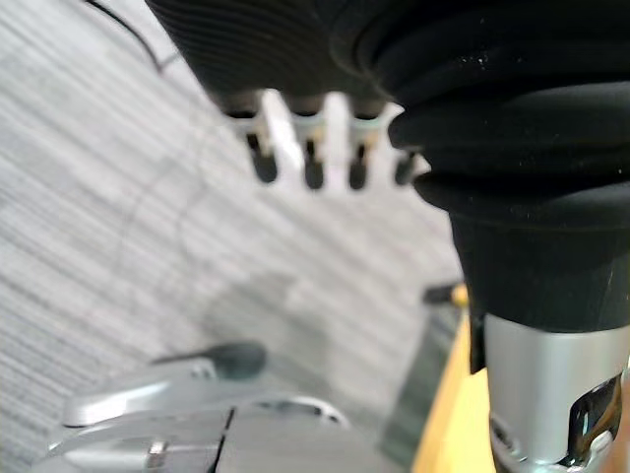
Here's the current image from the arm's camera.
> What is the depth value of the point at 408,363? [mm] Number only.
607
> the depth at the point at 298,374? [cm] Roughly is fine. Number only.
52
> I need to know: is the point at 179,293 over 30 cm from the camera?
Yes.
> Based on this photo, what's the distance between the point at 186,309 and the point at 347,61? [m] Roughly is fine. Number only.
0.49
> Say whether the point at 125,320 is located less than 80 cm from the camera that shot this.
Yes.
